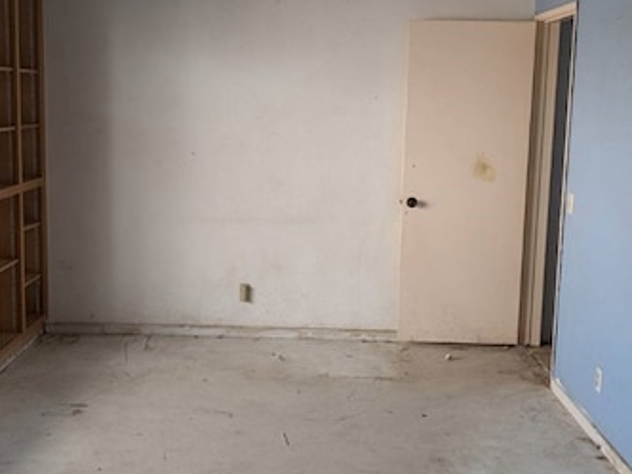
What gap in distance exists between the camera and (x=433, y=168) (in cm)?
529

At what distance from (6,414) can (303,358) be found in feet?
5.83

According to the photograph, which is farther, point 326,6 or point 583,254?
point 326,6

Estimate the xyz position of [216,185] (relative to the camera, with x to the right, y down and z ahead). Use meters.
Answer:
(-0.65, -0.33, 5.46)

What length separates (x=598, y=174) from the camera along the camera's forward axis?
3966mm

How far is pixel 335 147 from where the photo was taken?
17.8 ft

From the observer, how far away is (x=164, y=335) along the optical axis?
5.55m

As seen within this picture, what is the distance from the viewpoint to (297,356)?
5.20m

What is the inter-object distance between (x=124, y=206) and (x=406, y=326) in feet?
6.52

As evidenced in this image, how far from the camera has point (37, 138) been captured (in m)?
5.35

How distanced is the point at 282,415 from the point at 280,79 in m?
2.21

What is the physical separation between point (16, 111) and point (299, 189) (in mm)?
1791

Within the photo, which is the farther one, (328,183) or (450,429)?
(328,183)

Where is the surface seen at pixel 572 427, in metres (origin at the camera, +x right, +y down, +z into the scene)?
(1.26, 0.94, 4.14)

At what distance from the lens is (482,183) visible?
5.29 metres

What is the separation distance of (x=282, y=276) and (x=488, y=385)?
1.55m

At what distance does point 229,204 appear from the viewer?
548 centimetres

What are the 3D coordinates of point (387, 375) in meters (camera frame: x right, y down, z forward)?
(0.41, 0.81, 4.88)

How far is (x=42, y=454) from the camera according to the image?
369 cm

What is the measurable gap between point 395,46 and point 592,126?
5.34 ft

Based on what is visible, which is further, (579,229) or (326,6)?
(326,6)
